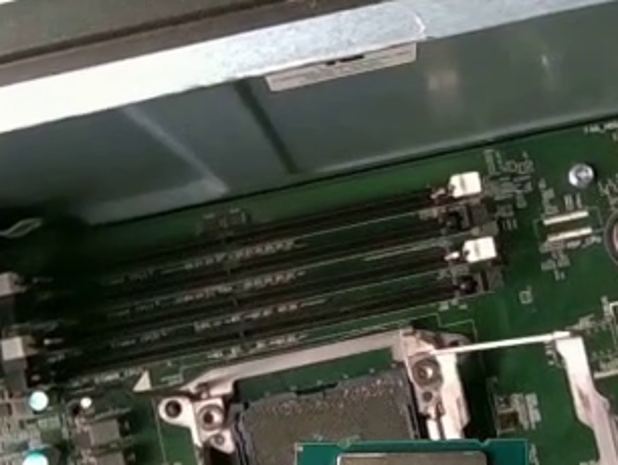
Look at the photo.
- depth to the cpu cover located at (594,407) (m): 0.20
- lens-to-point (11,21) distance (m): 0.12
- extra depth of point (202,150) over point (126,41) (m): 0.08
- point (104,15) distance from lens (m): 0.12
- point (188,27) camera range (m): 0.12
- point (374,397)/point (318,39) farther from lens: point (374,397)
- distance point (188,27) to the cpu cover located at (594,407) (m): 0.14
